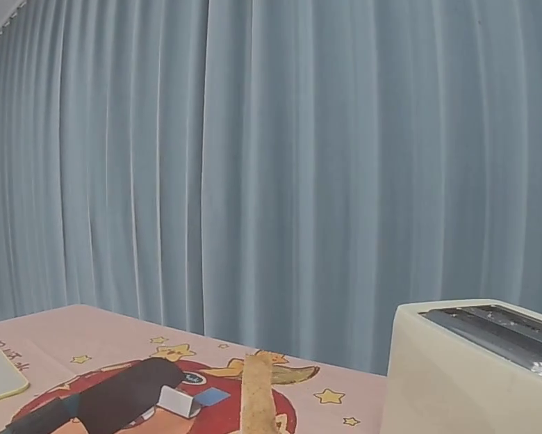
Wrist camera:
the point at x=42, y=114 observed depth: 2.166 m
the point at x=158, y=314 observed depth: 1.533 m
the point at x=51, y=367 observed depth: 0.519 m
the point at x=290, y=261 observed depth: 1.220 m
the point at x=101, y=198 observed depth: 1.779 m
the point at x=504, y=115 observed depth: 0.839 m
